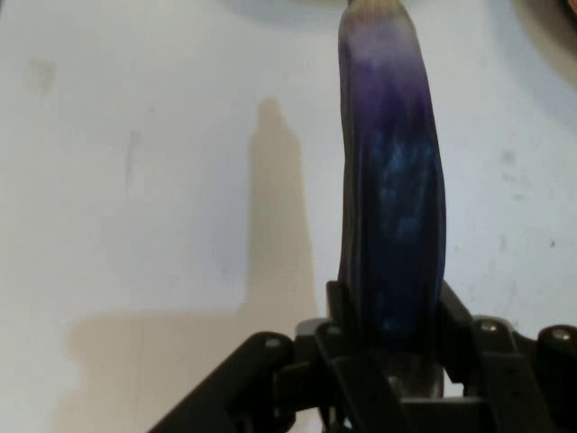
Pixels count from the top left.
the eggplant located at (392, 207) range from camera: 15.5 cm
the spot at pixel (261, 178) camera depth: 34.8 cm
the eggplant located at (392, 207)–the spot at pixel (308, 161) distance: 19.7 cm
the spot at pixel (488, 82) depth value: 35.2 cm
the spot at pixel (546, 307) / the spot at pixel (488, 82) distance: 14.6 cm
the spot at pixel (121, 373) observed depth: 33.9 cm
